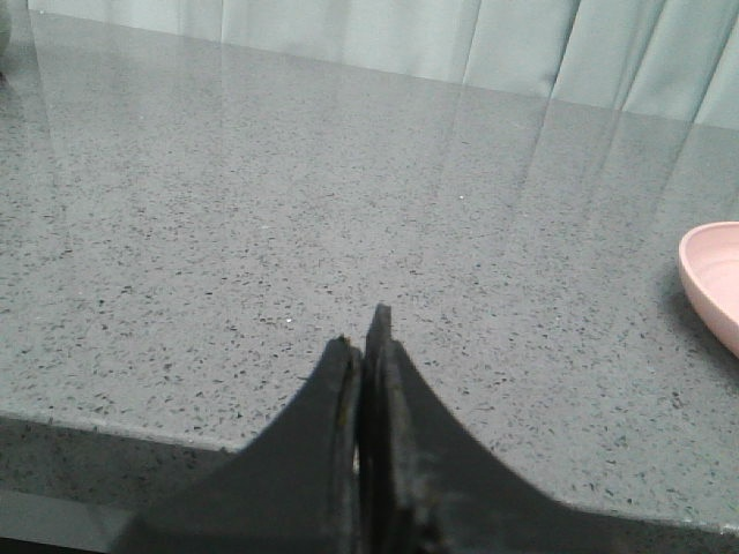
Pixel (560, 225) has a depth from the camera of 38 cm.
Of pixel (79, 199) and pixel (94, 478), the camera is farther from pixel (79, 199).
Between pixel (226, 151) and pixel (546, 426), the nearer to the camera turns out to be pixel (546, 426).
